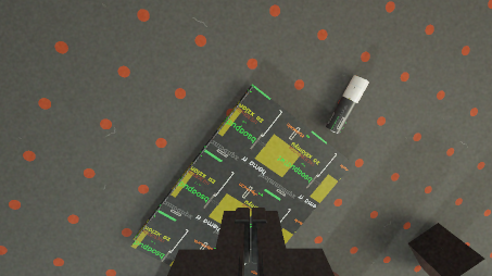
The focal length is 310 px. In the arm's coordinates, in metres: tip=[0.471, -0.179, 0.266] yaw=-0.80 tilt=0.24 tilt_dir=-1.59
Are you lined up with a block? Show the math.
Block: pixel (453, 265)
Where the gripper would land: (219, 120)
Offset right in the image ≈ 0.273 m
Offset up in the image ≈ -0.178 m
Image right, in the arm's axes = (cos(yaw), sin(yaw)) = (cos(-0.80), sin(-0.80)) = (0.697, -0.717)
Image up, in the arm's axes = (-sin(yaw), cos(yaw)) = (0.717, 0.697)
Move = offset right × image right + offset up × image up = 0.273 × (0.697, -0.717) + (-0.178) × (0.717, 0.697) = (0.063, -0.320) m
New position = tip + move = (0.471, -0.179) + (0.063, -0.320) = (0.534, -0.499) m
Distance to move = √(0.063² + (-0.320)²) = 0.326 m
Lined up (within 0.02 m)? 0.326 ≥ 0.02, so no
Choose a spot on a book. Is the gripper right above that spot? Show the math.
Book: pixel (244, 175)
Where the gripper would land: (219, 120)
Offset right in the image ≈ 0.025 m
Offset up in the image ≈ -0.060 m
Image right, in the arm's axes = (cos(yaw), sin(yaw)) = (cos(-0.80), sin(-0.80)) = (0.697, -0.717)
Image up, in the arm's axes = (-sin(yaw), cos(yaw)) = (0.717, 0.697)
Move = offset right × image right + offset up × image up = 0.025 × (0.697, -0.717) + (-0.060) × (0.717, 0.697) = (-0.026, -0.060) m
New position = tip + move = (0.471, -0.179) + (-0.026, -0.060) = (0.445, -0.239) m
Distance to move = √((-0.026)² + (-0.060)²) = 0.065 m
Lined up (within 0.02 m)? 0.065 ≥ 0.02, so no
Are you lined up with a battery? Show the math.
Battery: pixel (347, 104)
Where the gripper would land: (219, 120)
Offset right in the image ≈ 0.138 m
Offset up in the image ≈ 0.017 m
Image right, in the arm's axes = (cos(yaw), sin(yaw)) = (cos(-0.80), sin(-0.80)) = (0.697, -0.717)
Image up, in the arm's axes = (-sin(yaw), cos(yaw)) = (0.717, 0.697)
Move = offset right × image right + offset up × image up = 0.138 × (0.697, -0.717) + 0.017 × (0.717, 0.697) = (0.108, -0.087) m
New position = tip + move = (0.471, -0.179) + (0.108, -0.087) = (0.579, -0.266) m
Distance to move = √(0.108² + (-0.087)²) = 0.139 m
Lined up (within 0.02 m)? 0.139 ≥ 0.02, so no
